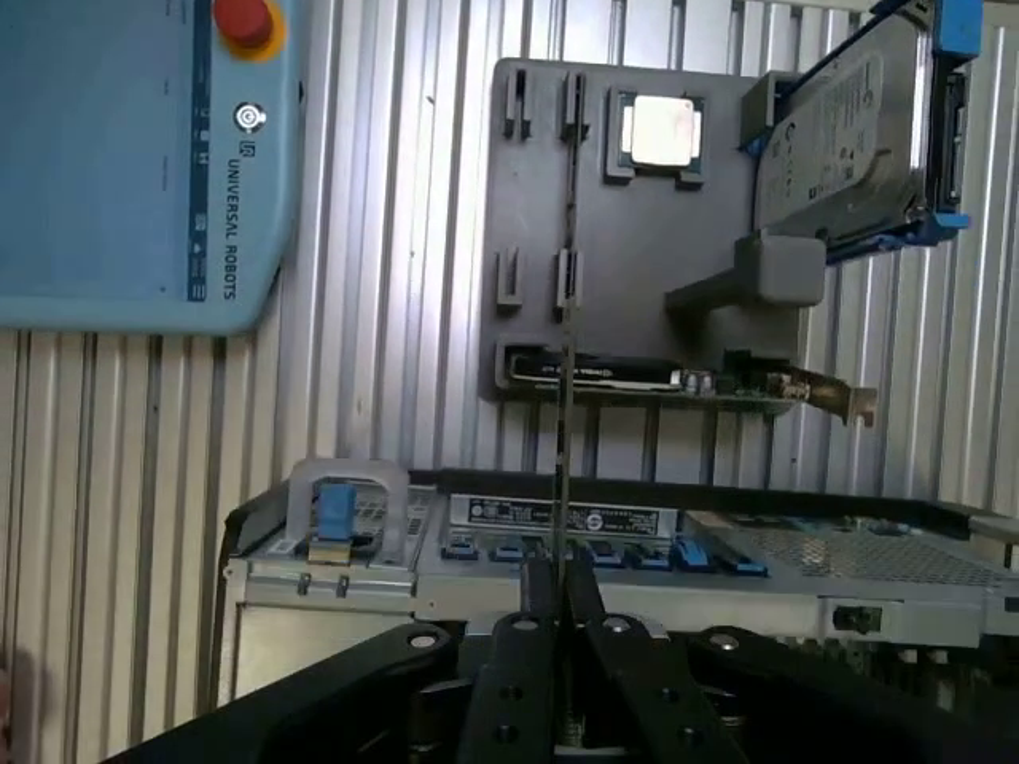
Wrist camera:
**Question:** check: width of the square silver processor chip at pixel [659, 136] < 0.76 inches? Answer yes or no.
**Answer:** no

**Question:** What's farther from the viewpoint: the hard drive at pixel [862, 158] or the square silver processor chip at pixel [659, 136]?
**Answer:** the square silver processor chip

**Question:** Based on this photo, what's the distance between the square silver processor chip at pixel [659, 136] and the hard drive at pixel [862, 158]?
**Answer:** 127 millimeters

